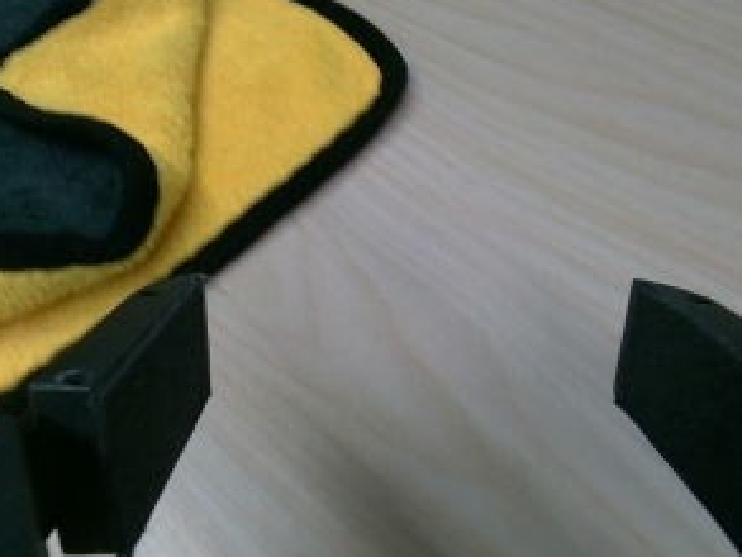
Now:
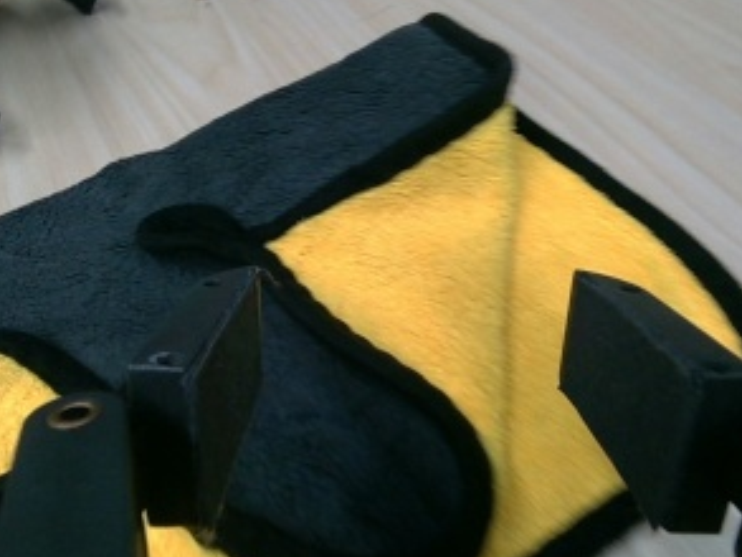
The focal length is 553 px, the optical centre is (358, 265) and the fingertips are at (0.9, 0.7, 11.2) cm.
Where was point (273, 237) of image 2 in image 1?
out of view
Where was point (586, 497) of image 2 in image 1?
[256, 193]
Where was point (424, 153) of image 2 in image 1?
out of view
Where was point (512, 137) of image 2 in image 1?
out of view
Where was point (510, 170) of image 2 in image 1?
out of view
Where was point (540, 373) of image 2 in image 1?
[229, 126]
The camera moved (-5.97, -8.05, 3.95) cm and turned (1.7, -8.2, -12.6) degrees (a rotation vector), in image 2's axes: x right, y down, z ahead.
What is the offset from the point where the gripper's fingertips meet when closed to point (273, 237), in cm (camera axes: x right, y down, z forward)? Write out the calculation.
Match in image 1: out of view, so can't triangulate
Depth by eye ≈ 18.8 cm
Right of the camera = (x - centre x) * depth / focal length = (273 - 358) * 18.8 / 553 = -2.9 cm
Down from the camera = (y - centre y) * depth / focal length = (237 - 265) * 18.8 / 553 = -1.0 cm
Offset = (right, down, depth) - fingertips = (-2.9, -1.0, 18.8) - (0.9, 0.7, 11.2) = (-3.8, -1.7, 7.6) cm
Is that point where the fingertips would close? no
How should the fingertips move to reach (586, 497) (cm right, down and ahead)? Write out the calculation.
Match in image 1: (256, 193)
Lens distortion: small
Corrected for the turn = (256, 193) rotated by (-1.7, 8.2, 12.6) degrees = (352, 199)
Shift in y = 199 - 497 = -298 px
Pixels from centre = 199 - 265 = -66 px
Depth = (focal length * move down - pixels from centre * move ahead) / shift = (553 * (-8.05) - (-66) * 3.95) / (-298) = (-4451.65 - (-260.7)) / (-298) = -4190.95 / (-298) = 14.1 cm
Right of the camera = (x - centre x) * depth / focal length = (586 - 358) * 14.1 / 553 = 5.8 cm
Down from the camera = (y - centre y) * depth / focal length = (497 - 265) * 14.1 / 553 = 5.9 cm
Offset = (right, down, depth) - fingertips = (5.8, 5.9, 14.1) - (0.9, 0.7, 11.2) = (4.9, 5.2, 2.9) cm
Is that point where the fingertips would close? no
